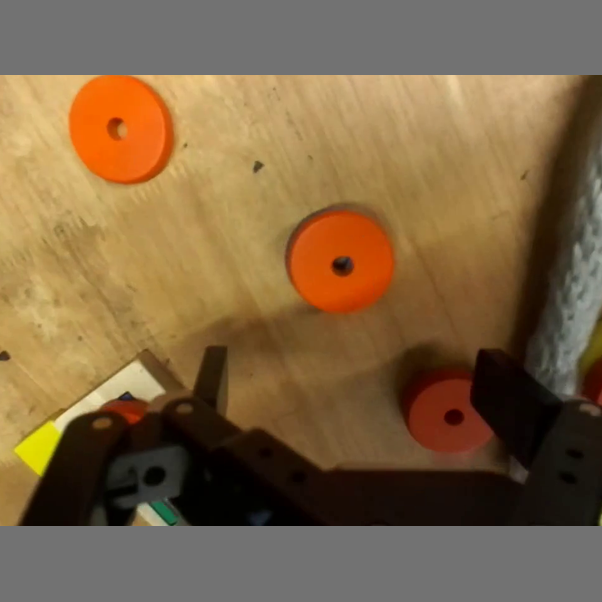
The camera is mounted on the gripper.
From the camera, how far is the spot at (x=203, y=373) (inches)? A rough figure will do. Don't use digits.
Five inches.

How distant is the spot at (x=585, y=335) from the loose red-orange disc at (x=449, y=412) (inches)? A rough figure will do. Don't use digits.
Two inches.

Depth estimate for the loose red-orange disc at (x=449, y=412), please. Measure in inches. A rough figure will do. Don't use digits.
Eight inches.

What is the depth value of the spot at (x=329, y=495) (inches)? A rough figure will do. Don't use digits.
Three inches.

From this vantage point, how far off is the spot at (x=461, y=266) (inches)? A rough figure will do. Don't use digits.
Seven inches.

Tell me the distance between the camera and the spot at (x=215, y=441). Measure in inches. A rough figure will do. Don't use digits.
Four inches.

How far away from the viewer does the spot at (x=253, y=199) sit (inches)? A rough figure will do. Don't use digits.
Seven inches.

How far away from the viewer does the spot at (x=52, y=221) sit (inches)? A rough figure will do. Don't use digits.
Seven inches.

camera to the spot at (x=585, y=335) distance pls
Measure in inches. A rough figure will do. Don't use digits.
Seven inches.

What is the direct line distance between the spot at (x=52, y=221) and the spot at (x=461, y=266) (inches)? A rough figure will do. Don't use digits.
Six inches.

